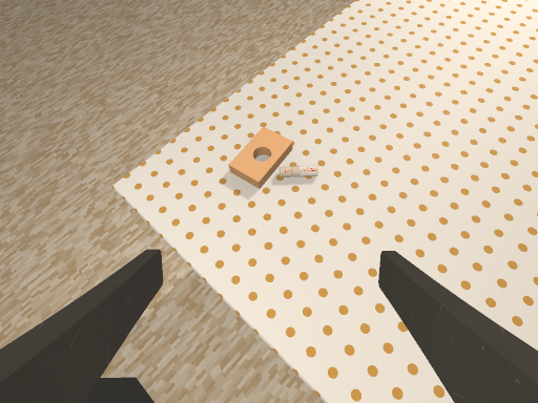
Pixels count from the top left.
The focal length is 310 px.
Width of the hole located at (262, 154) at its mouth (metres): 0.025
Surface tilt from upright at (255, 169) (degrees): 90
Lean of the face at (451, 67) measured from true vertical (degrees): 90
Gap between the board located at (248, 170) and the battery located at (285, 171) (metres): 0.006
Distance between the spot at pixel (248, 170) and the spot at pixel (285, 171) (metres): 0.048
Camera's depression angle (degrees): 61
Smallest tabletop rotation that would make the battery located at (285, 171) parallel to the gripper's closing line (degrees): 1
